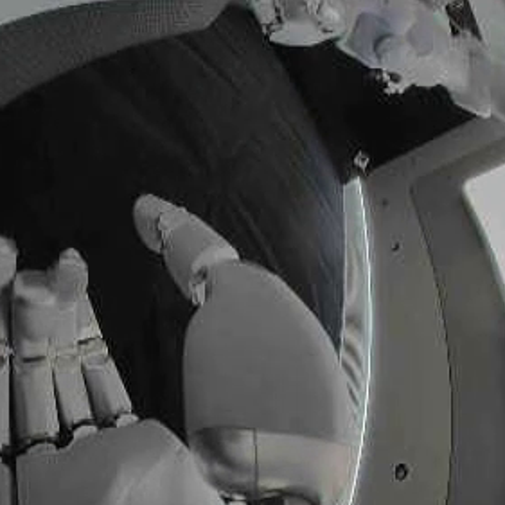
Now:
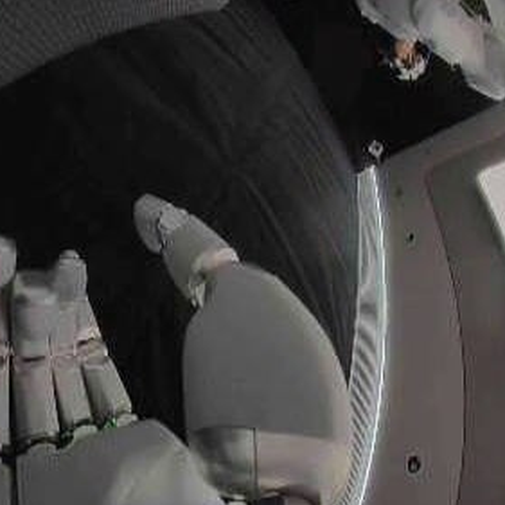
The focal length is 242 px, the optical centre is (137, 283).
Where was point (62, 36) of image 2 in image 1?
[41, 66]
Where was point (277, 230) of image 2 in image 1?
[262, 246]
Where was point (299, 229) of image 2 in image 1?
[284, 243]
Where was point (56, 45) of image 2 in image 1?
[36, 75]
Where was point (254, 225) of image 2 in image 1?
[238, 242]
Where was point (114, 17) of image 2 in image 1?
[95, 43]
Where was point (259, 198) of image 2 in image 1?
[244, 214]
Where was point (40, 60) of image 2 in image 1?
[20, 90]
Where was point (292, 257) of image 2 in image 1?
[276, 272]
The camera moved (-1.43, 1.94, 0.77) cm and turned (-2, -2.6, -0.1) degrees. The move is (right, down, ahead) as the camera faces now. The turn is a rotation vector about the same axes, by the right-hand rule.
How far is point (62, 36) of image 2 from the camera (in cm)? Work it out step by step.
Match in image 1: (41, 66)
Lens distortion: too large to triangulate
Depth by eye: about 23.1 cm
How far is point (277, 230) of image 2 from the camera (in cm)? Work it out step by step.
Match in image 1: (262, 246)
Lens distortion: too large to triangulate
Depth by eye: about 92.8 cm
